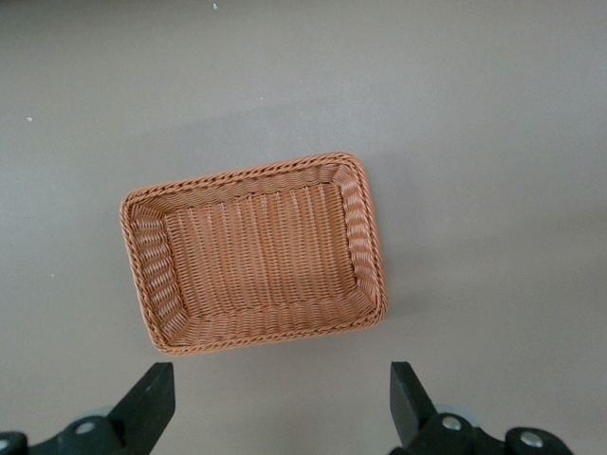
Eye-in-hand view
Estimate the distance from the camera to pixel (268, 370). [millimetres] Just the number.
=> 589
What's the distance to pixel (360, 263) from the camera position (millimetres)? Just the number.
=> 539
Of pixel (76, 191) and pixel (320, 163), which lies nearer to the camera?
=> pixel (320, 163)
i need the depth for pixel (121, 352)
[millimetres] Just the number.
=> 598
From where this photo was taken, how far away is pixel (465, 160) (millimetres)? Just the number.
=> 539
How far away does pixel (199, 159) sit from the point where this was shot (millimetres)? Just the number.
=> 557
What's the as-the-crow-flies distance from pixel (465, 160) to pixel (76, 191) (millimetres)? Just the number.
=> 597
